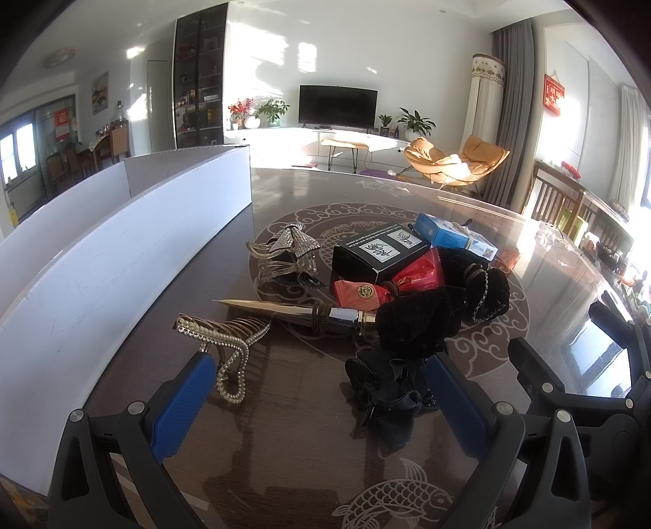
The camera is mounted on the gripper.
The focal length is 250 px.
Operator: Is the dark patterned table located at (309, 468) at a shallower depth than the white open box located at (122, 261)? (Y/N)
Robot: Y
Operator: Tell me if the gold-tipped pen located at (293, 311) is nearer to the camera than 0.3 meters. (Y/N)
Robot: Y
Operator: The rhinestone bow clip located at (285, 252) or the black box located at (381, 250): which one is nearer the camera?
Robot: the rhinestone bow clip
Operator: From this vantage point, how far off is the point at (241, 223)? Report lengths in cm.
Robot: 32.8 centimeters
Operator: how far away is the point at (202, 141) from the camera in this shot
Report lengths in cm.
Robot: 268.5 centimeters
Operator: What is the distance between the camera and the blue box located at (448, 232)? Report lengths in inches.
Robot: 9.7 inches
